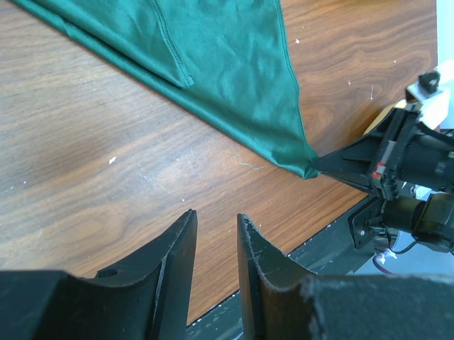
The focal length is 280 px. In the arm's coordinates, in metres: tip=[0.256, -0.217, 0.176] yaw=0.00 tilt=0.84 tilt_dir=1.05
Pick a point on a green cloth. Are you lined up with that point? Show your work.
Green cloth: at (215, 56)
Going straight down, the gripper lands at: (145, 176)
Offset right in the image ≈ 0.079 m
Offset up in the image ≈ 0.130 m
Image right, in the arm's axes = (cos(yaw), sin(yaw)) = (cos(0.00), sin(0.00)) = (1.000, 0.000)
Image up, in the arm's axes = (-sin(yaw), cos(yaw)) = (0.000, 1.000)
Move = offset right × image right + offset up × image up = 0.079 × (1.000, 0.000) + 0.130 × (0.000, 1.000) = (0.079, 0.130) m
New position = tip + move = (0.256, -0.217) + (0.079, 0.130) = (0.335, -0.087) m
Distance to move = √(0.079² + 0.130²) = 0.152 m
Lined up (within 0.02 m)? 0.152 ≥ 0.02, so no
